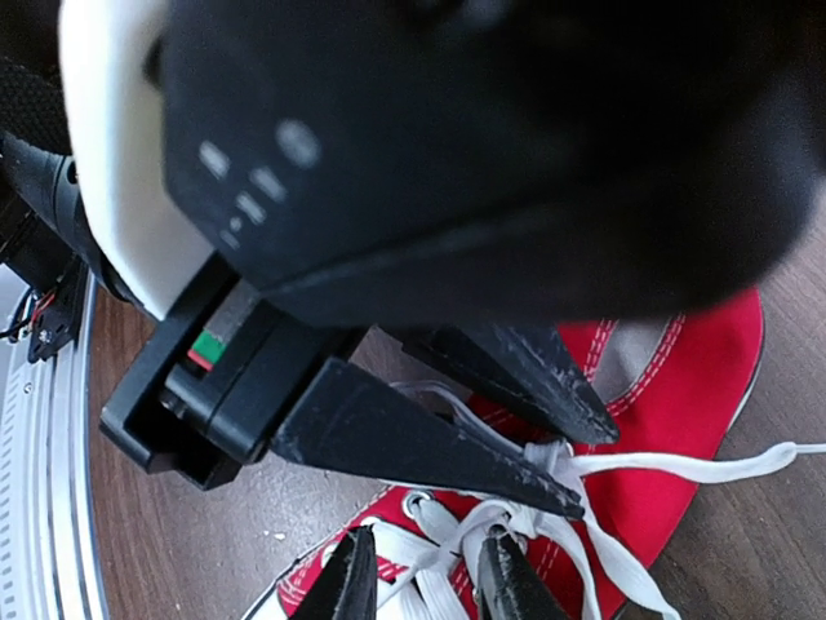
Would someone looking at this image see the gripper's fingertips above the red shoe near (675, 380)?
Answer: No.
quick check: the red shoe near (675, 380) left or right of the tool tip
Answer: Going by the photo, right.
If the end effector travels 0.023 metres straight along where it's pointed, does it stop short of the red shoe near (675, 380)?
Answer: Yes.
